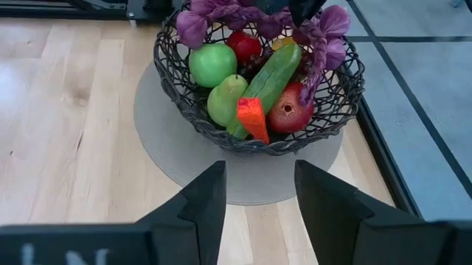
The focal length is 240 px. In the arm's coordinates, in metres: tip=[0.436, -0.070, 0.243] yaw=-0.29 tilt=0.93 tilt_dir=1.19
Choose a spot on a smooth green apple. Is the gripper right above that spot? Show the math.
Smooth green apple: pixel (212, 64)
Where the gripper would land: (220, 245)
Gap right in the image ≈ -0.030 m
Gap up in the image ≈ 0.240 m
Image right, in the arm's axes = (cos(yaw), sin(yaw)) = (cos(-0.29), sin(-0.29)) = (0.958, -0.286)
Image up, in the arm's axes = (-sin(yaw), cos(yaw)) = (0.286, 0.958)
Move = gap right × image right + gap up × image up = -0.030 × (0.958, -0.286) + 0.240 × (0.286, 0.958) = (0.040, 0.238) m
Target = tip + move = (0.436, -0.070) + (0.040, 0.238) = (0.476, 0.168) m
Length of the move = √(0.040² + 0.238²) = 0.241 m
Lined up (within 0.02 m)? 0.241 ≥ 0.02, so no
